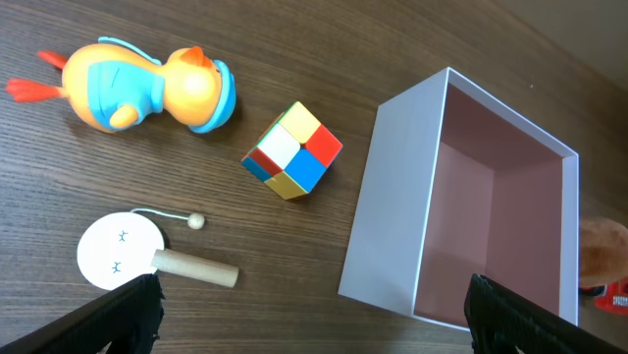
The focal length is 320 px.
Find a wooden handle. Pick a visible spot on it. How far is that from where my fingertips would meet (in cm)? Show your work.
Where the fingertips would meet: at (311, 290), depth ≈ 9.5 cm
Wooden handle: at (192, 266), depth ≈ 21.9 cm
Forward = object depth - fingertip depth = 21.9 - 9.5 = 12.4 cm
Right of the fingertips ≈ -8.3 cm
Down from the fingertips ≈ 2.8 cm
Straight-line distance = sqrt(forward^2 + right^2 + down^2) = sqrt(12.4^2 + (-8.3)^2 + 2.8^2) = 15.2 cm
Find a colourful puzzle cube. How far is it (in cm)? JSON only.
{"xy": [288, 160], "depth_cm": 22.7}
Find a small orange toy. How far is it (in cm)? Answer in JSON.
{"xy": [119, 88], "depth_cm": 18.6}
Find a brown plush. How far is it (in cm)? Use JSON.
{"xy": [602, 232], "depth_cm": 35.4}
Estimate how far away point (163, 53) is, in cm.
25.0
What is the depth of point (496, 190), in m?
0.389
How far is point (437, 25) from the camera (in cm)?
40.3
